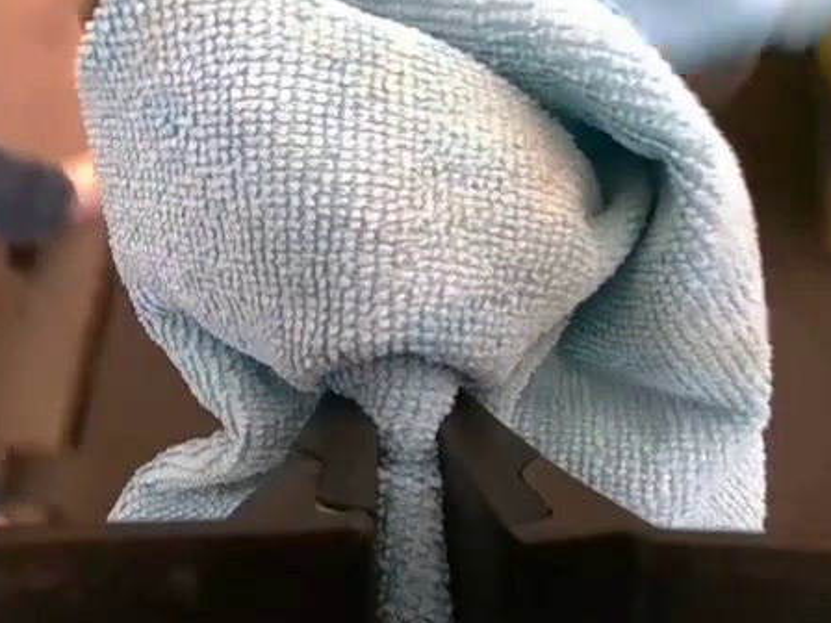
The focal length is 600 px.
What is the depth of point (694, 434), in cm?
10.0
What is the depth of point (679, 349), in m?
0.095
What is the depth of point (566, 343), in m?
0.106
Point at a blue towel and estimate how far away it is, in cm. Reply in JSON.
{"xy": [429, 212], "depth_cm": 8.1}
